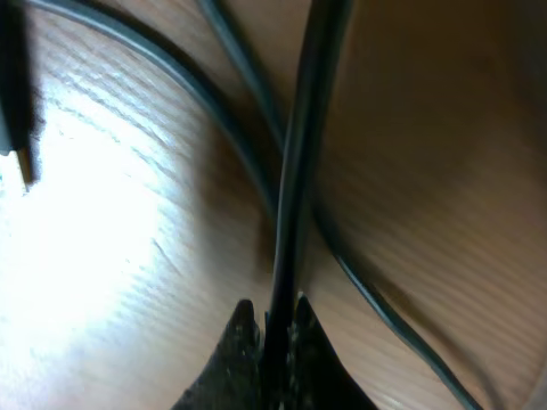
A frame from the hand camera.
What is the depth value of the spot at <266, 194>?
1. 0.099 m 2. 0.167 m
1. 0.099 m
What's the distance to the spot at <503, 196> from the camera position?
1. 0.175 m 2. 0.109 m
2. 0.109 m
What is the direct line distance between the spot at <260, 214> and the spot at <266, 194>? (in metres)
0.006 m.
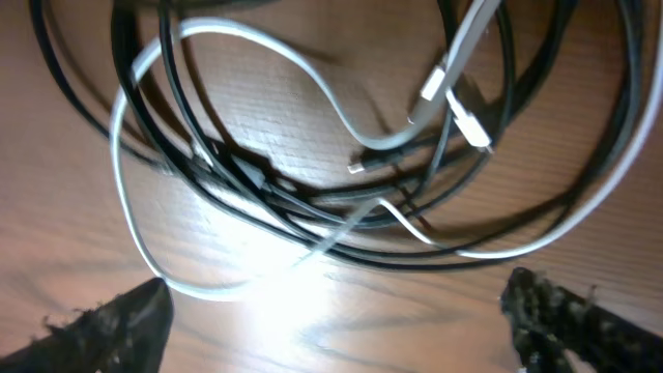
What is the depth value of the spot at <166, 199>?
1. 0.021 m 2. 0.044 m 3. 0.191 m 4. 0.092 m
3. 0.191 m
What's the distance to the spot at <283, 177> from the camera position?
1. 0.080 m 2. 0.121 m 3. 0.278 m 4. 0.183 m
4. 0.183 m
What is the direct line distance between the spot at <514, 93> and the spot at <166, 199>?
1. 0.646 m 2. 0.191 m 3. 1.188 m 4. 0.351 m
2. 0.191 m
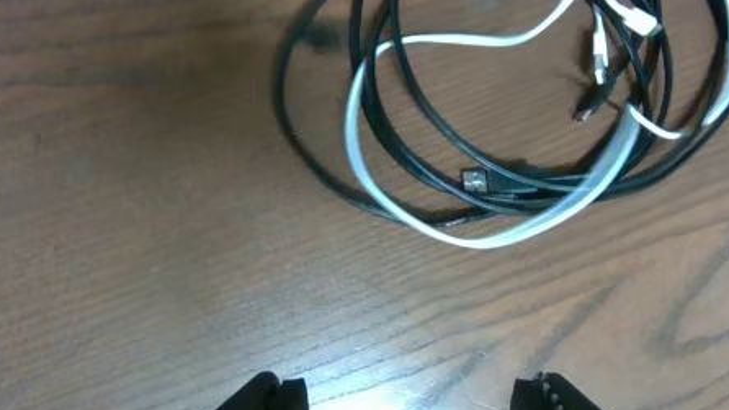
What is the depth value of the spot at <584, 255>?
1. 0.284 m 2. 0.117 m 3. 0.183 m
1. 0.284 m
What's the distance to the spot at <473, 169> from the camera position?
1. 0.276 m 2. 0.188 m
1. 0.276 m
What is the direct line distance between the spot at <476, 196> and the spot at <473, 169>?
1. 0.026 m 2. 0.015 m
2. 0.015 m
